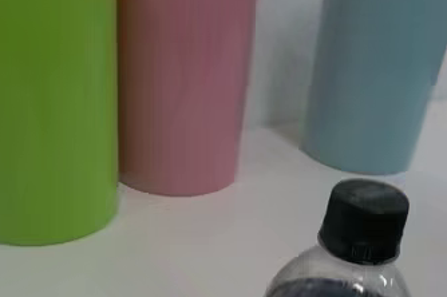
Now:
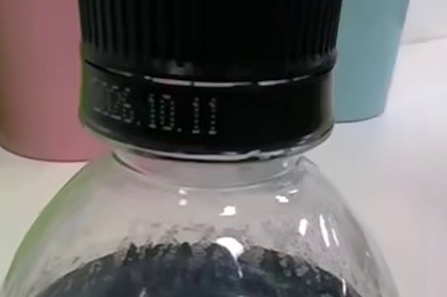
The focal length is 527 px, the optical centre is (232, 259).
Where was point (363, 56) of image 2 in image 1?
[397, 127]
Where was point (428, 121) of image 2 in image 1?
[446, 177]
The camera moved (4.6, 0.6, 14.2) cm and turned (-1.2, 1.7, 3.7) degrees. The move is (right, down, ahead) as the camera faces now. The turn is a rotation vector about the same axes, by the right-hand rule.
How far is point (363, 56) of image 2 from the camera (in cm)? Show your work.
Match in image 1: (397, 127)
Lens distortion: small
Corrected for the turn = (397, 127) rotated by (1.2, -1.7, -3.7) degrees = (372, 107)
Parallax in y = 107 - 56 = 51 px
Pixels from centre = 107 - 259 = -152 px
Depth = (focal length * move down - pixels from centre * move ahead) / parallax = (527 * 0.6 - (-152) * 14.2) / 51 = (316.2 - (-2158.4)) / 51 = 2474.6 / 51 = 48.5 cm
